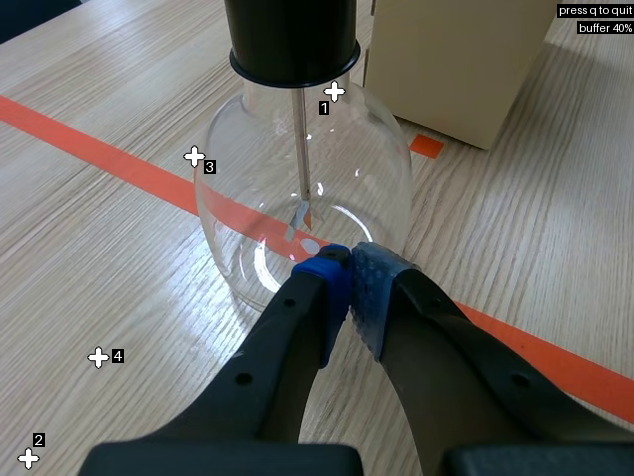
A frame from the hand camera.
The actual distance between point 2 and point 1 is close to 18.5 centimetres.
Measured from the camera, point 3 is 26.0 centimetres away.
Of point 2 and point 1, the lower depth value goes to point 1.
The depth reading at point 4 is 18.1 centimetres.
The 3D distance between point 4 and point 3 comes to 13.9 centimetres.
